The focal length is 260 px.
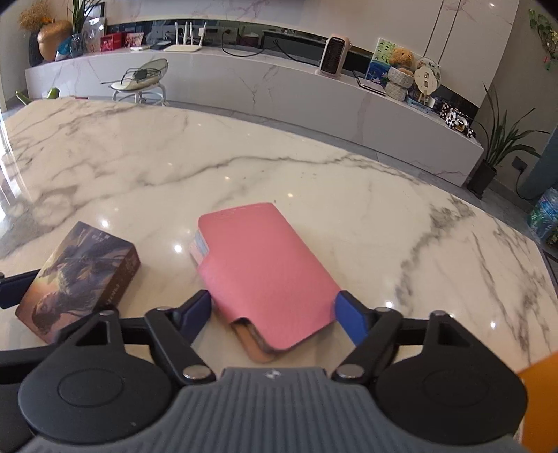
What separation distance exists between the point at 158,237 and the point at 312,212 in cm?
13.5

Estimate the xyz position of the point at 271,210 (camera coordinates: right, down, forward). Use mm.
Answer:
(-2, -16, 173)

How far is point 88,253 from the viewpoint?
0.136 m

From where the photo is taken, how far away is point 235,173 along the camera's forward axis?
254mm

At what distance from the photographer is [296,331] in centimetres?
12.2

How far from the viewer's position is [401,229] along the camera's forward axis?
24.9 cm

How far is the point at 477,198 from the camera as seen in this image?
126.7 centimetres

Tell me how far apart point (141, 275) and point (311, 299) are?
0.377 feet

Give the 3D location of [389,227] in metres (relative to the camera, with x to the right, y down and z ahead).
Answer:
(0.116, -0.008, 0.246)

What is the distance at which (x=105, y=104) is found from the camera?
33.2 centimetres

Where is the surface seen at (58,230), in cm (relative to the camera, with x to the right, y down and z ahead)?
(-18.5, -0.4, 16.7)

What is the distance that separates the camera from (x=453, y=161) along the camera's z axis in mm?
1182

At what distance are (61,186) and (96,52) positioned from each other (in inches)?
70.83

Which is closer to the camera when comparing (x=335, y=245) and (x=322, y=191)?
(x=335, y=245)

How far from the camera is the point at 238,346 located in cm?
14.4

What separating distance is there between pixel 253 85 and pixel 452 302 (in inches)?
50.46

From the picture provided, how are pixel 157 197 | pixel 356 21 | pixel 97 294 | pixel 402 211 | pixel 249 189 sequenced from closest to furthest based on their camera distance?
pixel 97 294 < pixel 157 197 < pixel 249 189 < pixel 402 211 < pixel 356 21

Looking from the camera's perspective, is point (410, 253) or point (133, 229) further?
point (410, 253)

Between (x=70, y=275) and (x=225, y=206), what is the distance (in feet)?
0.452

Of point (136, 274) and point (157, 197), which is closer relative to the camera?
point (136, 274)

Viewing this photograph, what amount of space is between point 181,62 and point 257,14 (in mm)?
500

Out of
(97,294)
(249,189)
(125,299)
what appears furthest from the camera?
(249,189)

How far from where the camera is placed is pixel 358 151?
123.0 centimetres
